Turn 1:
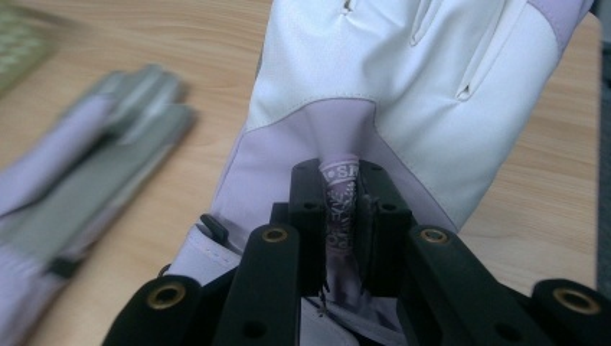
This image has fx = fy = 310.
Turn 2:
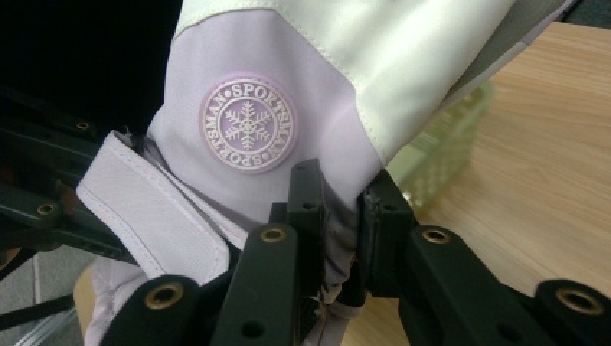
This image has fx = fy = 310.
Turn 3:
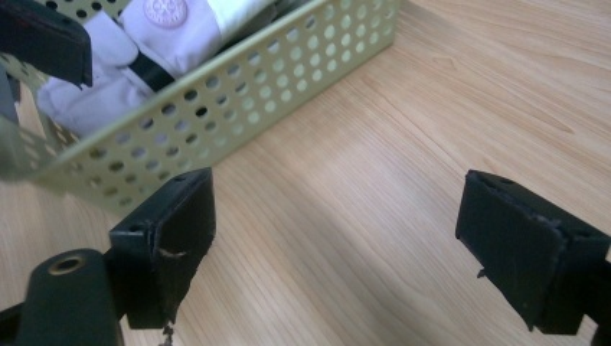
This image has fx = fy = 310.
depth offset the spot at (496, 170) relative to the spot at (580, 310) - 14.2 cm
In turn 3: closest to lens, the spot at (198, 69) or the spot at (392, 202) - the spot at (198, 69)
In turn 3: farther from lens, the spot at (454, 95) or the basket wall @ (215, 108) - the spot at (454, 95)
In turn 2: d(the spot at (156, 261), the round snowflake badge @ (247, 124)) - 4.8 cm
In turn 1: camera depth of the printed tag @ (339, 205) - 9.3 cm
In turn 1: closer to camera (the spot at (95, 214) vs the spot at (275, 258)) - the spot at (275, 258)
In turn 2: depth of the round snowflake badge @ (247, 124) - 9.2 cm
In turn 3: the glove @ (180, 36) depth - 22.6 cm
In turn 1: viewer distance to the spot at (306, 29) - 10.4 cm
